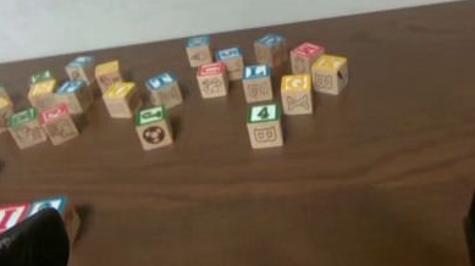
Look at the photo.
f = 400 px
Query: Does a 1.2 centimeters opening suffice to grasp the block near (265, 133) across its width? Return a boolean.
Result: false
